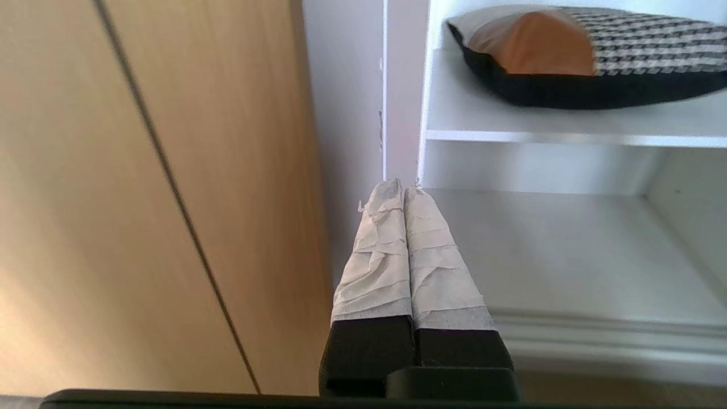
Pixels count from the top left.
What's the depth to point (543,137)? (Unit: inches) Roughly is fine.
Roughly 24 in.
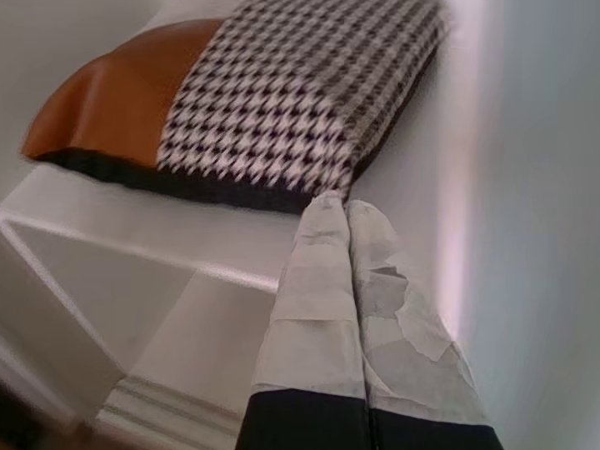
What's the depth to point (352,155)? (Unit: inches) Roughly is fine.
Roughly 19 in.
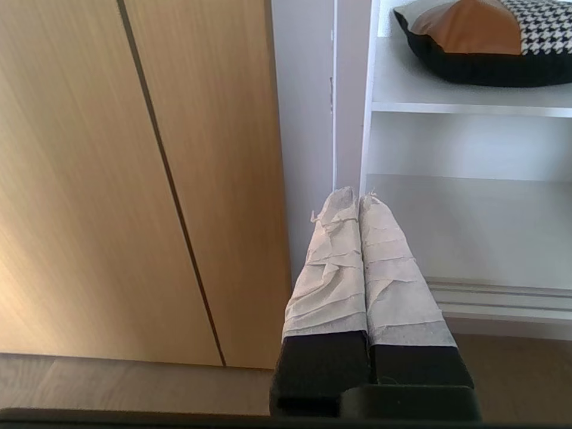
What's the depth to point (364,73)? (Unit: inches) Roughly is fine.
Roughly 23 in.
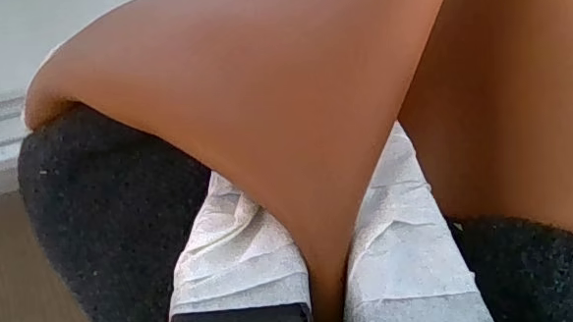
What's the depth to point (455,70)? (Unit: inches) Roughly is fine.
Roughly 6 in.
